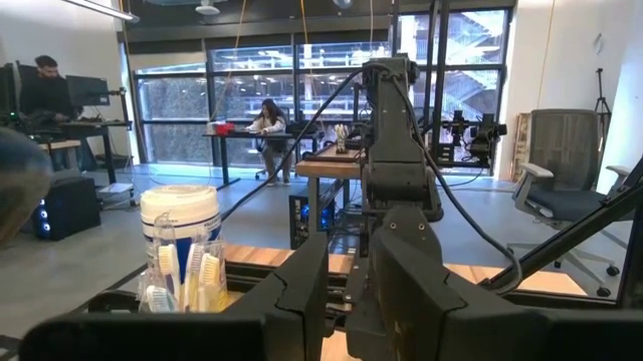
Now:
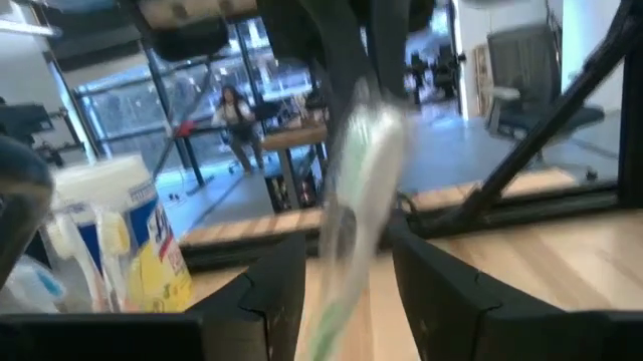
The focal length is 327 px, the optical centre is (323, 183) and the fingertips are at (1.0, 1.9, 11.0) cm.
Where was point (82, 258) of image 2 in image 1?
[175, 276]
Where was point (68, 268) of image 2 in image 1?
[164, 282]
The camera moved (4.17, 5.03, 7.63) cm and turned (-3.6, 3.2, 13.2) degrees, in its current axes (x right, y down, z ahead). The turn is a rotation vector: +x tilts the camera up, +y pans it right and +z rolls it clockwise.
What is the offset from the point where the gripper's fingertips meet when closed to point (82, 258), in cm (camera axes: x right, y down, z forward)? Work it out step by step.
Same point in image 1: (175, 276)
Lens distortion: small
Corrected for the turn = (175, 276) rotated by (3.6, -3.2, -13.2) degrees = (179, 290)
Shift in x = 179 − 82 = 97 px
Pixels from centre = 179 − 323 = -144 px
Depth = (focal length × move right − pixels from centre × move ahead) / shift = (327 × 4.17 − (-144) × 7.63) / 97 = (1363.59 − (-1098.72)) / 97 = 2462.31 / 97 = 25.4 cm
Right of the camera ≈ -19.0 cm
Down from the camera ≈ 5.9 cm
From the fingertips = (right, down, depth) − fingertips = (-19.0, 5.9, 25.4) − (1.0, 1.9, 11.0) = (-20.0, 4.0, 14.4) cm
Would the fingertips close on that exact spot? no
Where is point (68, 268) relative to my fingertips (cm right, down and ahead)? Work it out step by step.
Same point in image 1: (164, 282)
Lens distortion: small
Corrected for the turn = (164, 282) rotated by (3.6, -3.2, -13.2) degrees = (169, 298)
Shift in x = 169 − 68 = 101 px
Pixels from centre = 169 − 323 = -154 px
Depth = (focal length × move right − pixels from centre × move ahead) / shift = (327 × 4.17 − (-154) × 7.63) / 101 = (1363.59 − (-1175.02)) / 101 = 2538.61 / 101 = 25.1 cm
Right of the camera ≈ -19.9 cm
Down from the camera ≈ 6.6 cm
From the fingertips = (right, down, depth) − fingertips = (-19.9, 6.6, 25.1) − (1.0, 1.9, 11.0) = (-20.9, 4.7, 14.1) cm
Would the fingertips close on that exact spot? no
